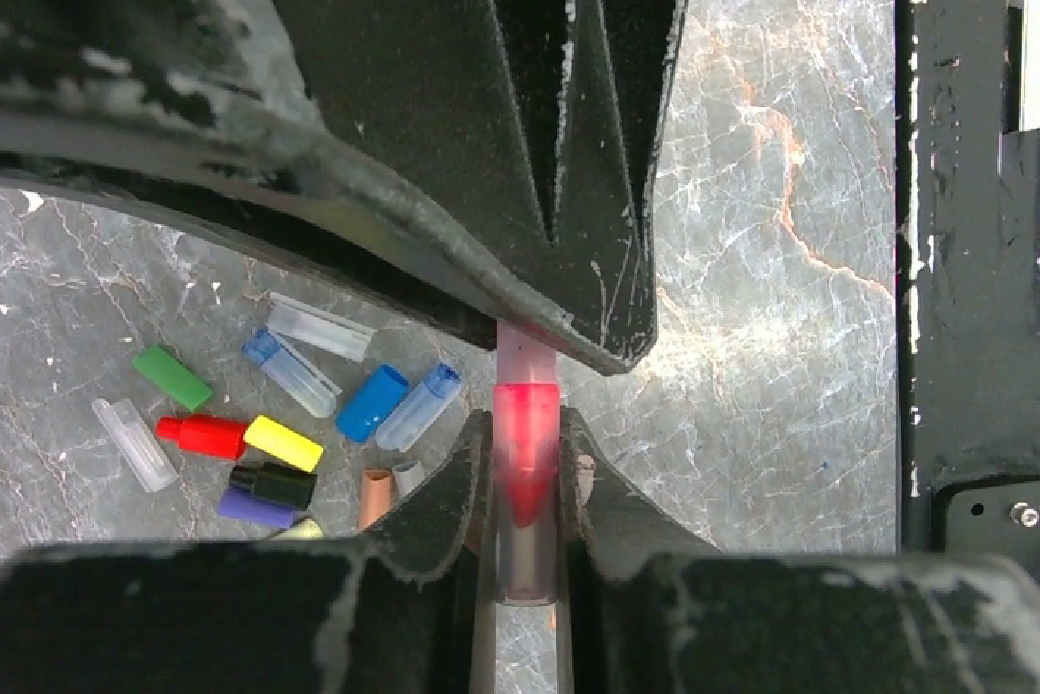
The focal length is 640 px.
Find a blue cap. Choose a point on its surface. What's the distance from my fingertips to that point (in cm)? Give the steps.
Where the fingertips would meet: at (528, 423), depth ≈ 14.9 cm
Blue cap: at (368, 408), depth ≈ 25.5 cm
Ahead = object depth - fingertip depth = 25.5 - 14.9 = 10.6 cm
Right of the fingertips ≈ -6.5 cm
Down from the fingertips ≈ 0.7 cm
Straight-line distance = √(ahead² + right² + down²) = √(10.6² + (-6.5)² + 0.7²) = 12.5 cm
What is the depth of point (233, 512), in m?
0.261
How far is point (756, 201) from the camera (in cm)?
26.4
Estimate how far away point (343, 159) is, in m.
0.049
